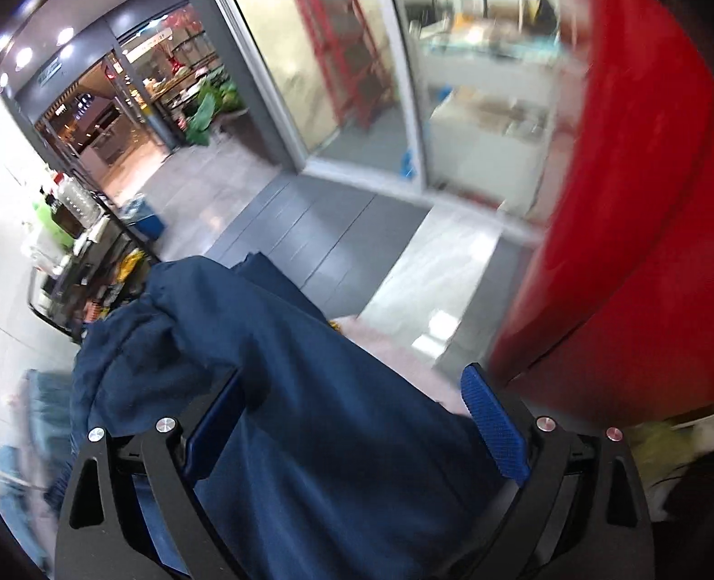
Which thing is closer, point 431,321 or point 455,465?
point 455,465

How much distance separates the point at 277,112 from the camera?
126.0 cm

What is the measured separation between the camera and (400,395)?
0.113 m

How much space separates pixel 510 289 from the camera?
3.239 feet

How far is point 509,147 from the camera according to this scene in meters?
0.803

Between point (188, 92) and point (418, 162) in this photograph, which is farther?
point (188, 92)

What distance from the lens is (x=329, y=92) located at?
144.7cm

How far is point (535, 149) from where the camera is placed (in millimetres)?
731

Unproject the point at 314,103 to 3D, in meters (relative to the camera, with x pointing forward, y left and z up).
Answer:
(1.415, 0.254, 1.126)

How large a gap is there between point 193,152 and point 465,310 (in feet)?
11.634

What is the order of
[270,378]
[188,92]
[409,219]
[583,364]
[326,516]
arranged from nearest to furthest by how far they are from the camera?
[326,516]
[270,378]
[583,364]
[409,219]
[188,92]

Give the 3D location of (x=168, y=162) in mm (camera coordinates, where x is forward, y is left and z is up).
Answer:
(2973, 2626, 1783)

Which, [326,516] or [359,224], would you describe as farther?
[359,224]

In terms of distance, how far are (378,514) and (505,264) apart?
3.738ft

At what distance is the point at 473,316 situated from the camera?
985mm

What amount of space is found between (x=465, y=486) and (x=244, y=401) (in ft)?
0.328

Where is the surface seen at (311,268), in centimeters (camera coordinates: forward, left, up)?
(125.7, 20.4, 9.7)

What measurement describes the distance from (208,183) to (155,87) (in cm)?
212.5

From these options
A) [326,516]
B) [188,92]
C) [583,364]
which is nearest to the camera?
[326,516]

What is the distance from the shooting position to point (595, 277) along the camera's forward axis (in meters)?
0.276

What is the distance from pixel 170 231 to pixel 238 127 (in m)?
1.063

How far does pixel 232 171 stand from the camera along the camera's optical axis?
2104mm

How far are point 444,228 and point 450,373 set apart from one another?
0.621 metres
